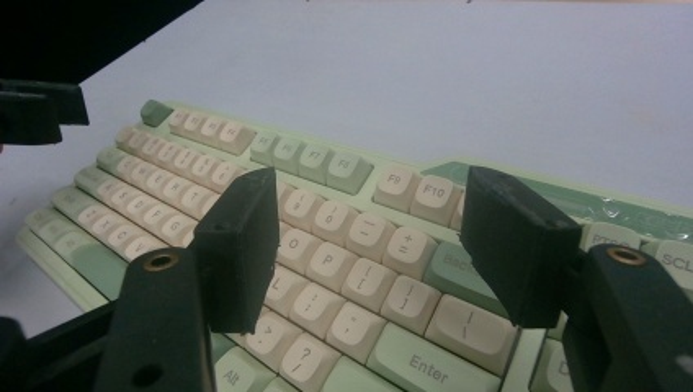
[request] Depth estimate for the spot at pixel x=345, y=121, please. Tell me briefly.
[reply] About 10.3 inches.
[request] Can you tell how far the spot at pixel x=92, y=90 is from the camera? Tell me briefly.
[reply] It's about 16.2 inches away.
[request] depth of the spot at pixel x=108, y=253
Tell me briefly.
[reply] About 7.6 inches.
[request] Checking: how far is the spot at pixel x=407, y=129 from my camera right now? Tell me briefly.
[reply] About 9.4 inches.
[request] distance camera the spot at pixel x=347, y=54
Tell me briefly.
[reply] About 12.7 inches.
